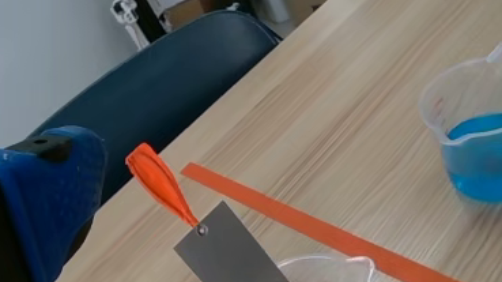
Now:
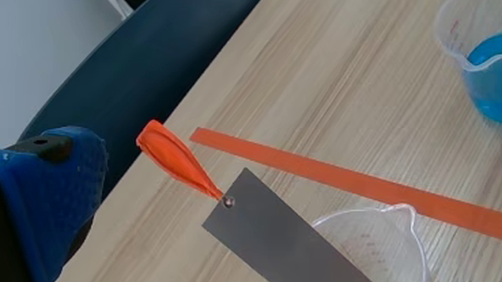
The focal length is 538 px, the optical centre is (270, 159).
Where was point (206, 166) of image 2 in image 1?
[188, 196]
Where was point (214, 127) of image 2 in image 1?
[205, 164]
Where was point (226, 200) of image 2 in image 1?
[200, 228]
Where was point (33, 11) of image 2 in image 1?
[54, 31]
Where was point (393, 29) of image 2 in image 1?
[387, 98]
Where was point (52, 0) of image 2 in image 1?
[74, 23]
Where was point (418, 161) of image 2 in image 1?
[390, 223]
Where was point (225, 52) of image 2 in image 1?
[228, 96]
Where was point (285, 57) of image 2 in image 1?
[282, 109]
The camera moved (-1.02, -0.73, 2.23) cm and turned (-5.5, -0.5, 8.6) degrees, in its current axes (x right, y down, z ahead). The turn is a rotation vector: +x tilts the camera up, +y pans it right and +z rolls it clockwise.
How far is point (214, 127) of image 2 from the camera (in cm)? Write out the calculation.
Same point in image 1: (205, 164)
Lens distortion: small
Without the rotation = (205, 164) rotated by (5.5, 0.5, -8.6) degrees = (207, 122)
Shift in x = 207 − 214 = -7 px, too small to triangulate
Estimated depth ≈ 60.7 cm
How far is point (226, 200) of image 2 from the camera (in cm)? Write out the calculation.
Same point in image 1: (200, 228)
Lens distortion: small
Without the rotation = (200, 228) rotated by (5.5, 0.5, -8.6) degrees = (212, 185)
Shift in y = 185 − 200 = -15 px
Pixels from centre = 185 − 159 = 26 px
Depth = (focal length × move down − pixels from centre × move ahead) / shift = (538 × (-0.73) − 26 × 2.23) / (-15) = (-392.74 − 57.98) / (-15) = -450.72 / (-15) = 30.0 cm
